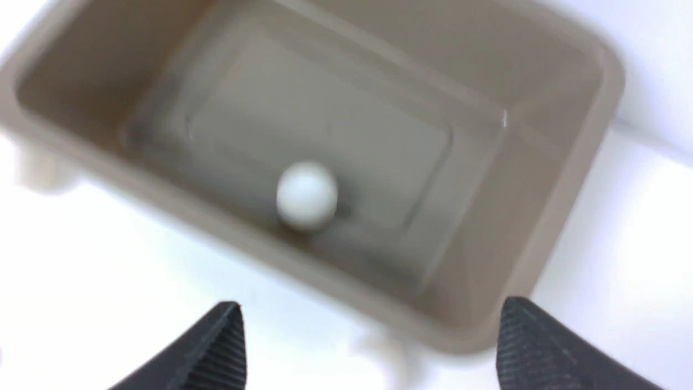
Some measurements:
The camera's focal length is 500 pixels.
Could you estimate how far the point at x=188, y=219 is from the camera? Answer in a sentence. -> Looking through the camera, the point at x=188, y=219 is about 24.8 cm away.
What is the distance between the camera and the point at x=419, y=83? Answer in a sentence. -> The point at x=419, y=83 appears at a camera distance of 38.3 cm.
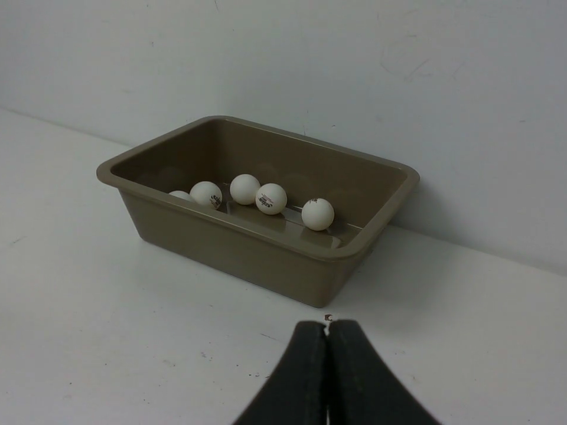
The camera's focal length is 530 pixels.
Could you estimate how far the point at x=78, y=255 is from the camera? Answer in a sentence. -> Looking through the camera, the point at x=78, y=255 is about 60.0 cm away.
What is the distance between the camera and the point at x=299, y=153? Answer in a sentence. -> The point at x=299, y=153 appears at a camera distance of 68.4 cm.
